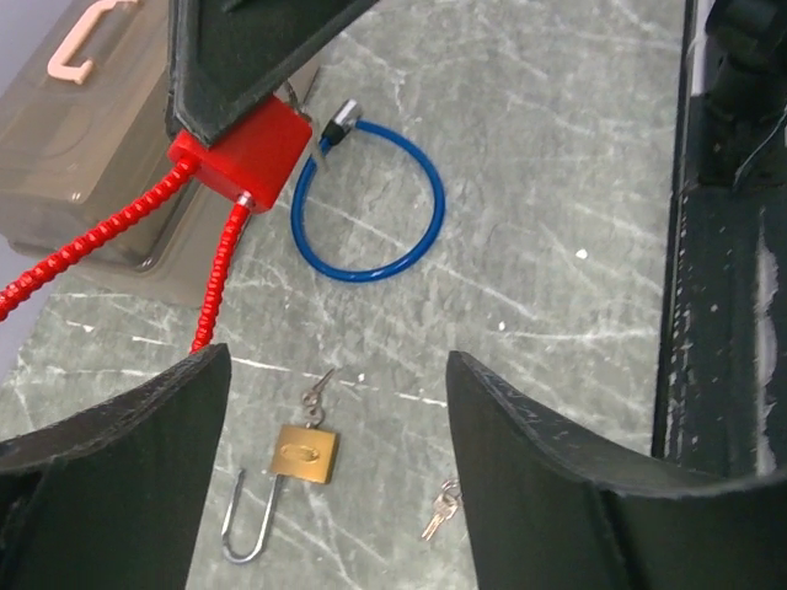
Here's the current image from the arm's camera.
If a text caption were centered exactly between the lock and the key @ [446, 503], on which side of the caption would the key @ [446, 503] be: left or right?

right

After releasing the lock, which way in the camera image should the wrist move to get to the key @ [446, 503], right or left?

right

